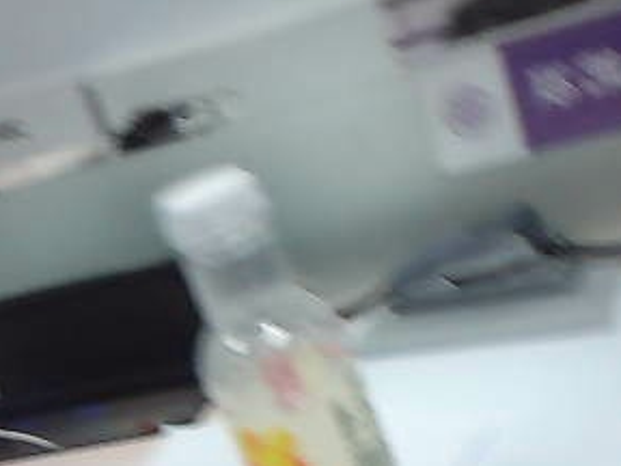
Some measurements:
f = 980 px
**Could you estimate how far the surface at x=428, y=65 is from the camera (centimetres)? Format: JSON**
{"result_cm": 65.8}

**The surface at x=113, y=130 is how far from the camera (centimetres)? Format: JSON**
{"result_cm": 96.9}

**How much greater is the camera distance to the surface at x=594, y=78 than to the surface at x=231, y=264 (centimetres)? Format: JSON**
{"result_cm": 23.4}

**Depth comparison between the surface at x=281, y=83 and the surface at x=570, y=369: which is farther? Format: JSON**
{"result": "surface at x=281, y=83"}

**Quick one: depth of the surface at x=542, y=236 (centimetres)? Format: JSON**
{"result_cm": 65.0}

